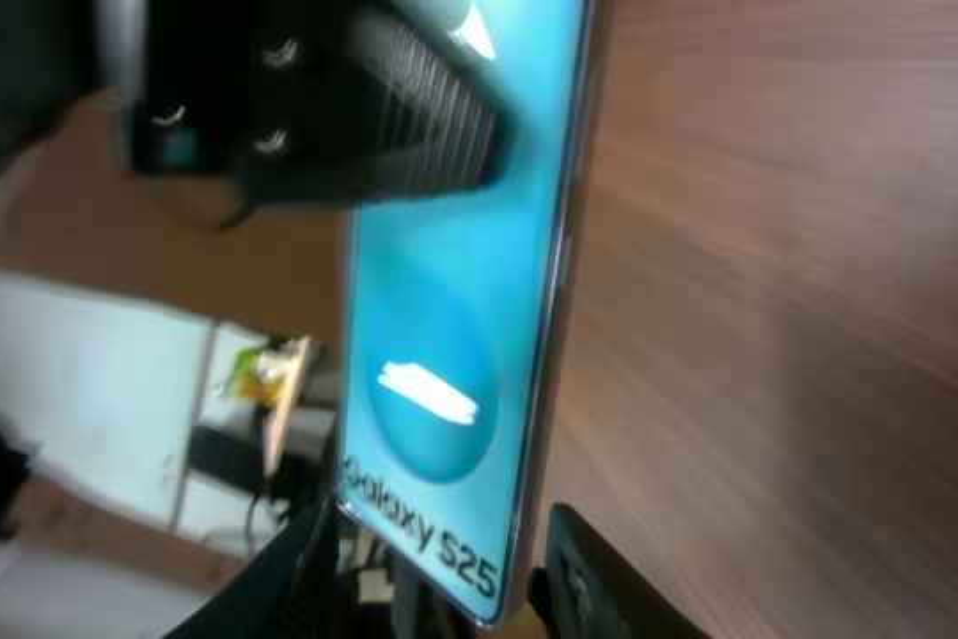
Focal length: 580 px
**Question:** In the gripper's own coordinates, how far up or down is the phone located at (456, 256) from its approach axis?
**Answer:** up by 33 mm

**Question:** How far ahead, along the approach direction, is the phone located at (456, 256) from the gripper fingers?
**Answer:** roughly 43 mm

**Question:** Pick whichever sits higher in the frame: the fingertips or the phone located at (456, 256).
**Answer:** the phone located at (456, 256)

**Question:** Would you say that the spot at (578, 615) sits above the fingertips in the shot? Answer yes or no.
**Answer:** no

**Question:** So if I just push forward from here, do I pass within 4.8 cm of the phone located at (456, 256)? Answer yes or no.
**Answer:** yes

